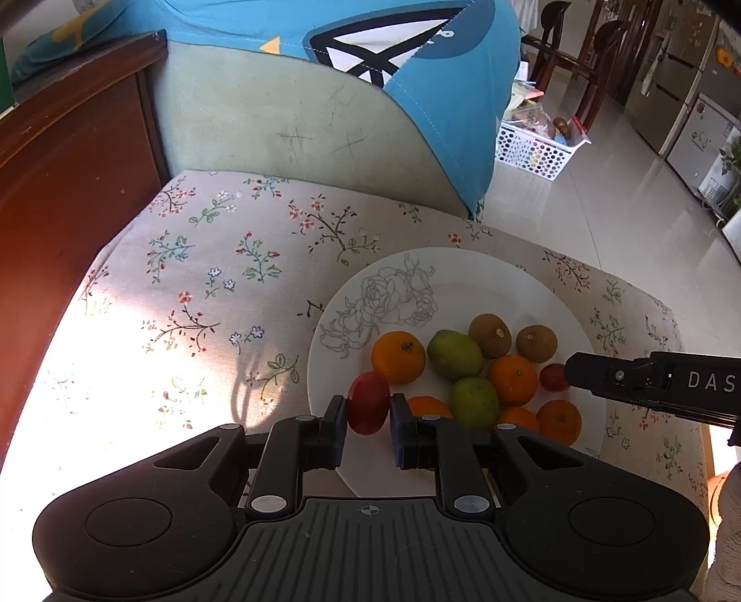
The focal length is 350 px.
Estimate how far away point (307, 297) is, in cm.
23.7
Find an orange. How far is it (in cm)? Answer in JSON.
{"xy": [397, 356], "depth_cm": 19.1}
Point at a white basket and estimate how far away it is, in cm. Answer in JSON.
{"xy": [523, 149], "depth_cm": 98.0}
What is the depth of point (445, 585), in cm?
4.1
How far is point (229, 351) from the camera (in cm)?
21.1
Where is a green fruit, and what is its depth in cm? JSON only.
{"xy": [454, 354], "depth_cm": 19.8}
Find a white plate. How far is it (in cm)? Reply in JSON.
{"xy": [420, 291], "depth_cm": 24.3}
